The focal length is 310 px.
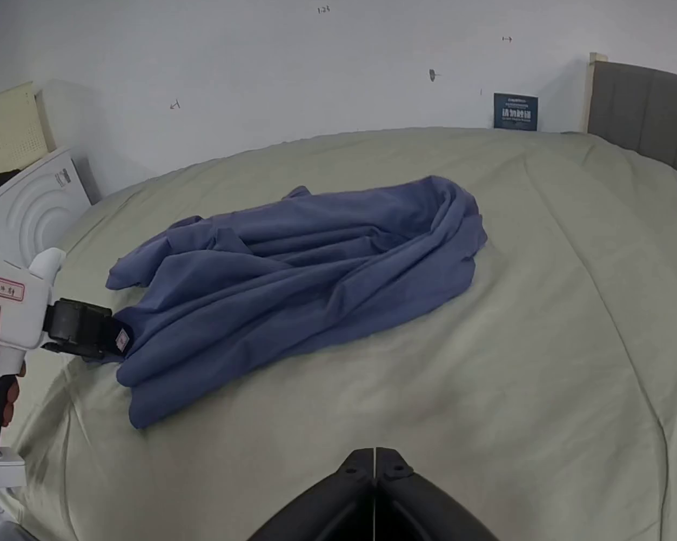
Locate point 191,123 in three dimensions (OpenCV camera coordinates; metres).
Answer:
(-0.607, -0.617, 1.105)

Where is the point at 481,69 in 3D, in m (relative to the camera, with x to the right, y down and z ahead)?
(0.468, -0.734, 0.869)

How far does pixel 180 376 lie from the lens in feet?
0.740

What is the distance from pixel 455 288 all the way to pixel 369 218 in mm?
118

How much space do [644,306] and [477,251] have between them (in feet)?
0.624

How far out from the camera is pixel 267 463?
6.73 inches

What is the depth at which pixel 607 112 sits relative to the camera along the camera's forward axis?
0.655 m

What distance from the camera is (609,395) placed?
0.149 m

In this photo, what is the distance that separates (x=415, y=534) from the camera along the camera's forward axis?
0.053m

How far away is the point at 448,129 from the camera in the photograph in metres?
0.866

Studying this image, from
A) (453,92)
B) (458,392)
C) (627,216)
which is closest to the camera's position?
(458,392)

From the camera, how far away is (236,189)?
0.616m

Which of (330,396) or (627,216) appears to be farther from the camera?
(627,216)

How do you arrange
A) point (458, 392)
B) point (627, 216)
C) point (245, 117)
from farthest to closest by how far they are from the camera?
point (245, 117) → point (627, 216) → point (458, 392)

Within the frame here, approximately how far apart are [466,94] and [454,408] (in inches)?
43.92

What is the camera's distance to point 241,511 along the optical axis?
0.480 ft

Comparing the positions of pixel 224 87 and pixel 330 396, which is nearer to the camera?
pixel 330 396

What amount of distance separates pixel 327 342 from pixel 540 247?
10.06 inches

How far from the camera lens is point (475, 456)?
5.82 inches

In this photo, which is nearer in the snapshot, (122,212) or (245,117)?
(122,212)

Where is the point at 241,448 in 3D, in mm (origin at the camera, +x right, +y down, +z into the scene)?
(-70, 119, 181)

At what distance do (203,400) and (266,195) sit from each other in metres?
0.398

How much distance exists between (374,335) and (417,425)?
3.28 inches
